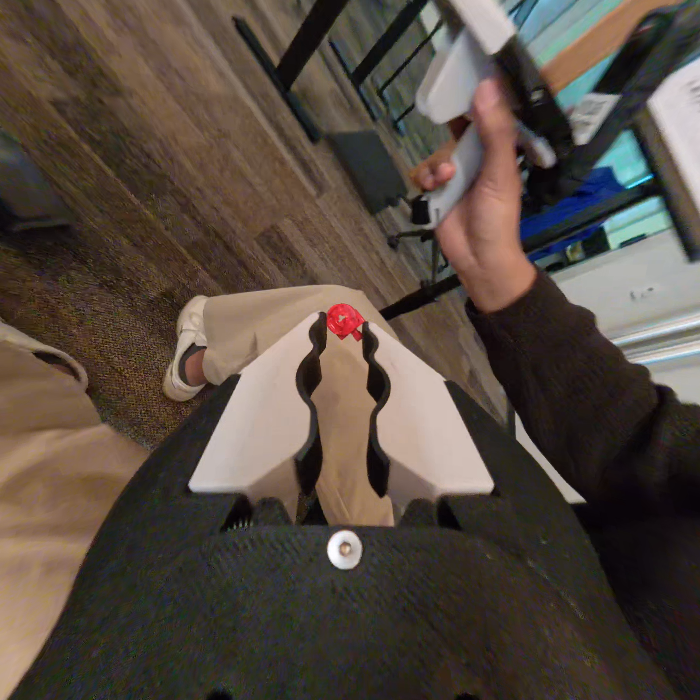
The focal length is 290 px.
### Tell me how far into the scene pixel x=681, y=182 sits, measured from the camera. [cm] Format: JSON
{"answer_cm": 32.5}

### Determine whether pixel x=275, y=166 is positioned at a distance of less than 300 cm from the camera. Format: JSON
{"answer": true}

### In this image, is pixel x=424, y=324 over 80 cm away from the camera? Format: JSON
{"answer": true}

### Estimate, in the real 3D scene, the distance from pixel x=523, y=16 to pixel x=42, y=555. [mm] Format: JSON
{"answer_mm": 3224}

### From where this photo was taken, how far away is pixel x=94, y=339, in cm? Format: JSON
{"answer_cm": 65.1}

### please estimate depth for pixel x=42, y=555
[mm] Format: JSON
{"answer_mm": 209}

